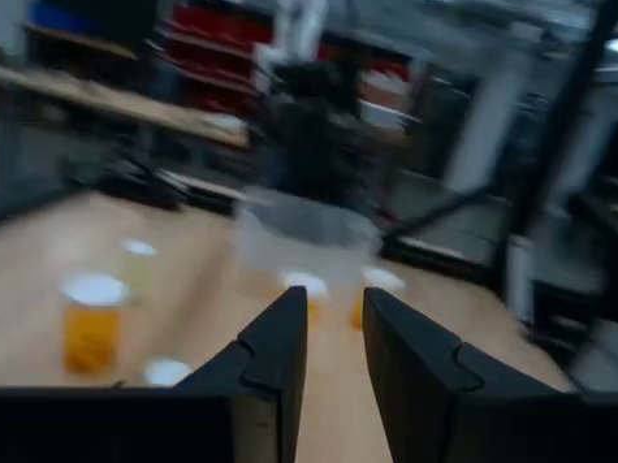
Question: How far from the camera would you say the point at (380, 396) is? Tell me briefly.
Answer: It's roughly 90 millimetres from the lens.

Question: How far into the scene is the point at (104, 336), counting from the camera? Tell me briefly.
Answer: Depth: 311 millimetres.

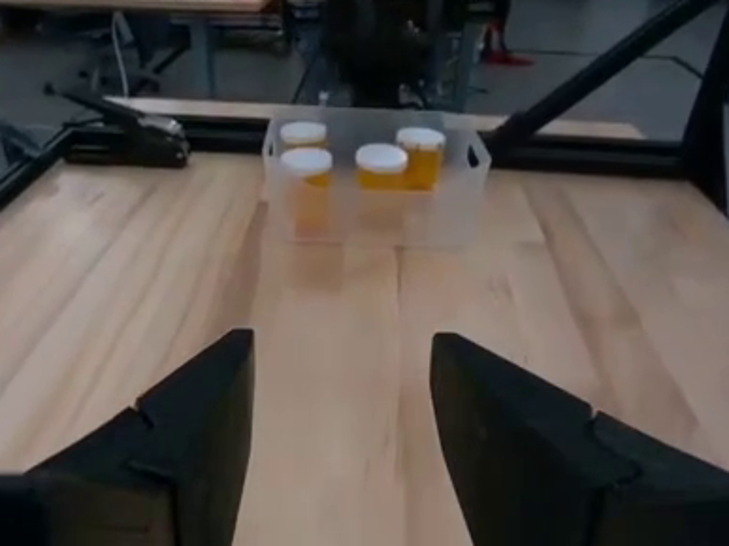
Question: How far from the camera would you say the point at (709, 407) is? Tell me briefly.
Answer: It's roughly 416 millimetres from the lens.

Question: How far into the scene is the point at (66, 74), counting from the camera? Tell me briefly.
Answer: Depth: 3610 millimetres.

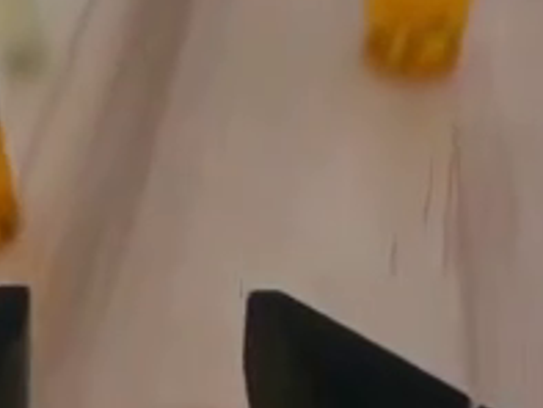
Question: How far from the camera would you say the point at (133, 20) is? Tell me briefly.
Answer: It's roughly 403 millimetres from the lens.

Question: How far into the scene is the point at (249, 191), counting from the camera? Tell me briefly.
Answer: Depth: 335 millimetres.

